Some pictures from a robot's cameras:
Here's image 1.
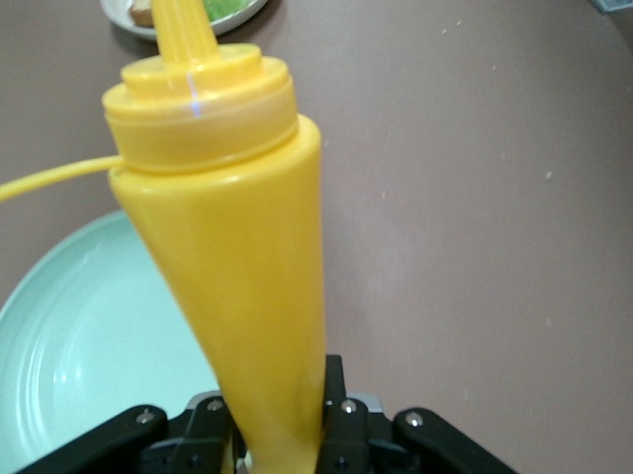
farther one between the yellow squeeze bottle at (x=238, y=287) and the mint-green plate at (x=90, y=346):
mint-green plate
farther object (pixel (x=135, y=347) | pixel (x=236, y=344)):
pixel (x=135, y=347)
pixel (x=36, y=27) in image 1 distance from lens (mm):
436
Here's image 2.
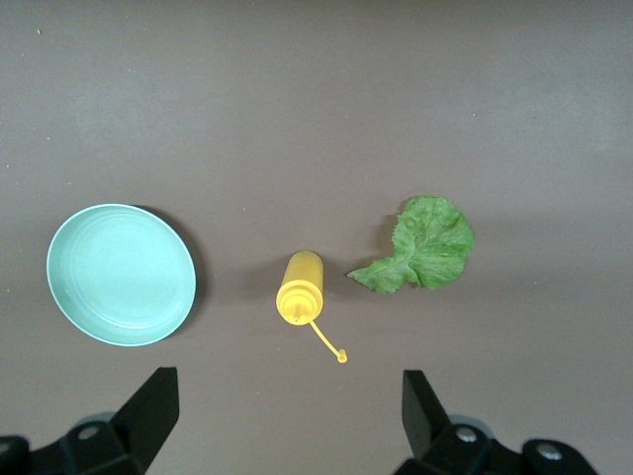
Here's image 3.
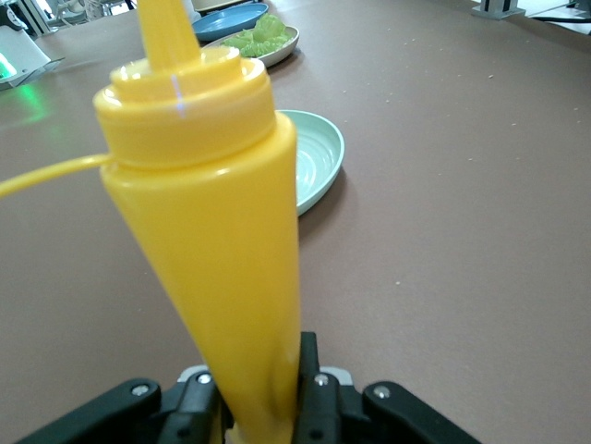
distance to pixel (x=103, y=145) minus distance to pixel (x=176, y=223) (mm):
431
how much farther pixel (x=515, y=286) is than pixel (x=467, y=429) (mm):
48
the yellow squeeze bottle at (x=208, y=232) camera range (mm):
65
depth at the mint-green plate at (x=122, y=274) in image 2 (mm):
523
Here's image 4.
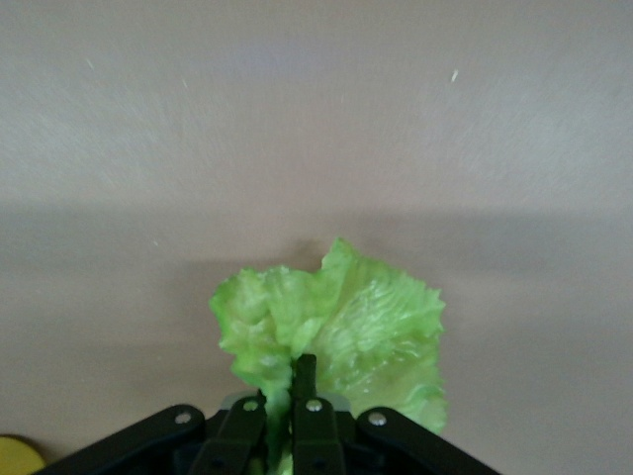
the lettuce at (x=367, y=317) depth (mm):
156
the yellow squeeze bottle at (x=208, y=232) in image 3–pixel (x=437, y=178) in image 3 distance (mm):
275
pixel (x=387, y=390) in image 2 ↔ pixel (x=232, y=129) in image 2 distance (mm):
425
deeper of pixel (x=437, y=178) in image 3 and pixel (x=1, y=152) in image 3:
pixel (x=1, y=152) in image 3
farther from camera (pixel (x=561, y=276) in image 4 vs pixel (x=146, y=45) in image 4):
pixel (x=561, y=276) in image 4
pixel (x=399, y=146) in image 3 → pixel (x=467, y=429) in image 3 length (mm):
251
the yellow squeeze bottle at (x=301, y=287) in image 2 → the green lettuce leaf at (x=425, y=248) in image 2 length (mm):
200
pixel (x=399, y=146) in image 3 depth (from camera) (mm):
348
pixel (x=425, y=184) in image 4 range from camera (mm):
175
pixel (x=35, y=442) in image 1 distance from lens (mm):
233
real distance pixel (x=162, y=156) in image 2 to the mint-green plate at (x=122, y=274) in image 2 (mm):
173
